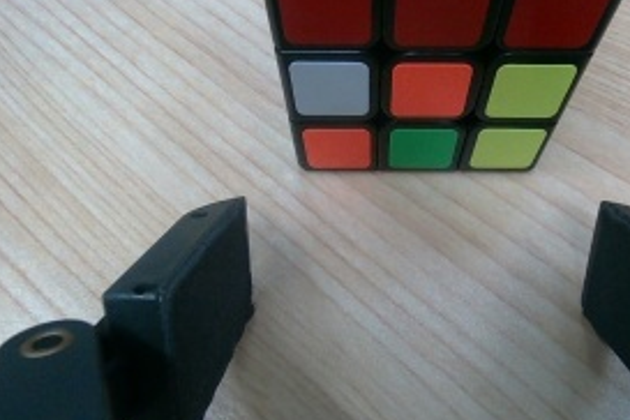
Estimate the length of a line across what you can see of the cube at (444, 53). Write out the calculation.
True span ≈ 5.3 cm
Edges: (275, 53), (594, 53)
Apparent span = 594 − 275 = 319 px
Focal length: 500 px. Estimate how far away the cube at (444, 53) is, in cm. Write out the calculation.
Distance from the camera = focal length × true span ÷ apparent span = 500 × 5.3 ÷ 319 = 8.3 cm
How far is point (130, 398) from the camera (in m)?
0.060
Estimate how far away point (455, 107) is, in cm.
9.8
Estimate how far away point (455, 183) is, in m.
0.118
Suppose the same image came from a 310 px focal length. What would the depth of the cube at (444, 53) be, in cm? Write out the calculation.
Distance from the camera = focal length × true span ÷ apparent span = 310 × 5.3 ÷ 319 = 5.2 cm
